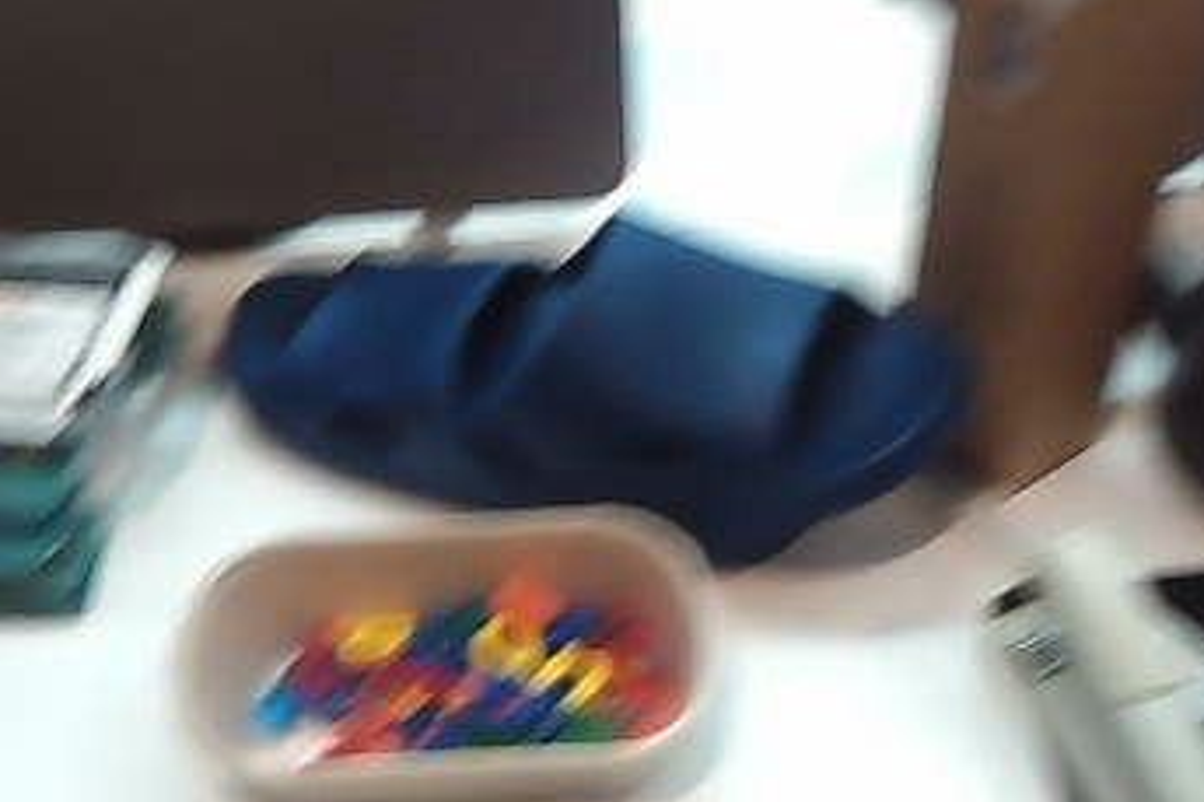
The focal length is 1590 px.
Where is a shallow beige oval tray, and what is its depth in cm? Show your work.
Pixel: (257, 607)
Endpoints: (182, 677), (713, 645)
Size in the image = sqrt((713 - 182)**2 + (677 - 645)**2) = 532 px
Actual size ~ 18.9 cm
Distance = focal length * actual size / size in the image = 1590 * 18.9 / 532 = 56.5 cm
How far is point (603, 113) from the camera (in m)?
0.736
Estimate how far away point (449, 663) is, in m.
0.589
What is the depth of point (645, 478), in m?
0.609
